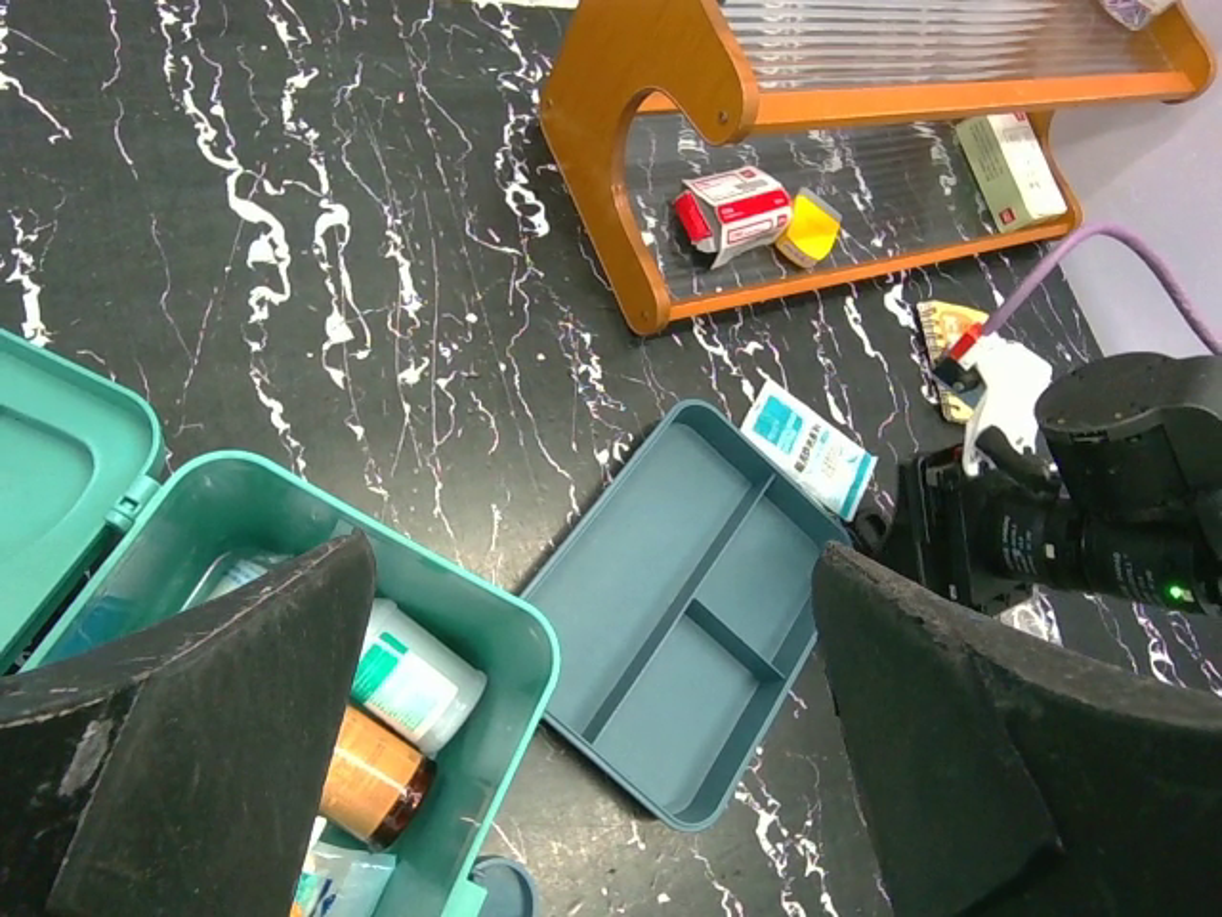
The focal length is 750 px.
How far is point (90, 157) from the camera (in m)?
0.405
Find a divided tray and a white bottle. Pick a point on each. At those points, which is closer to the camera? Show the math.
Divided tray: at (673, 597), depth ≈ 45.2 cm
White bottle: at (413, 682), depth ≈ 33.8 cm
Depths: 33.8 < 45.2
Answer: white bottle
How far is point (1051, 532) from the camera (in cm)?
37.4
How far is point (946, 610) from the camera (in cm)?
10.5
